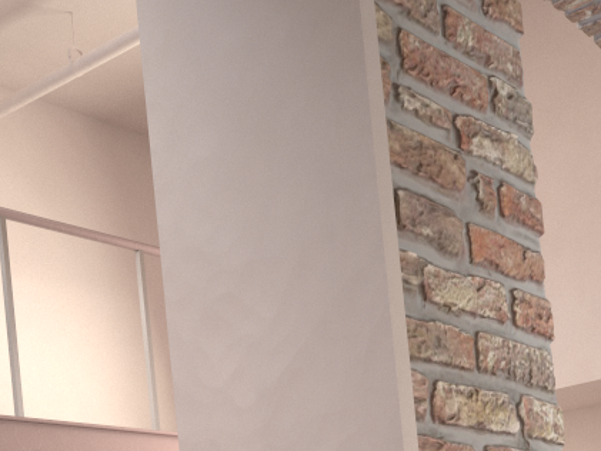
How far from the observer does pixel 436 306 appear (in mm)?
1778

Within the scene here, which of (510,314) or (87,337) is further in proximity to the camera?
(87,337)

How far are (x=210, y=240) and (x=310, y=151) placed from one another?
0.20 meters

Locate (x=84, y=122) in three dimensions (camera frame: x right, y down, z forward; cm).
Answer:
(-125, -56, 801)

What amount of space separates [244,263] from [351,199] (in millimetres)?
190

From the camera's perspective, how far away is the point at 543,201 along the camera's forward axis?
682 centimetres

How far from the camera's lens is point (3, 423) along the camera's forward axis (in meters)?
5.82

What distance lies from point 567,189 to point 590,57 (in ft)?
2.02

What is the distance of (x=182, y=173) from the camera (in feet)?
6.38

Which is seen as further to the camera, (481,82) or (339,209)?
(481,82)

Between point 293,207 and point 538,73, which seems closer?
point 293,207

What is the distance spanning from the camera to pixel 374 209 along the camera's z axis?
172cm

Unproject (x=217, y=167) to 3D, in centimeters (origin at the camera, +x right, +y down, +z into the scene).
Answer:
(-11, -7, 190)

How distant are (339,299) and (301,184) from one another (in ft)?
0.55

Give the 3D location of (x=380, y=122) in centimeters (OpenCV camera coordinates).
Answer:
(10, -12, 176)

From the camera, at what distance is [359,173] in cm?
174

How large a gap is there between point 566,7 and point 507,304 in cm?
150

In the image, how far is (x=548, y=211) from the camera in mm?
6786

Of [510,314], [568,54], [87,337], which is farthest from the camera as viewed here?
[87,337]

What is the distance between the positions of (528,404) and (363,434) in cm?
35

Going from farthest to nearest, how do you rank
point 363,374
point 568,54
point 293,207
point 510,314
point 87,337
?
point 87,337, point 568,54, point 510,314, point 293,207, point 363,374

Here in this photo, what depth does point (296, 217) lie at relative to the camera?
1.79 m

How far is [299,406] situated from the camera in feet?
5.68
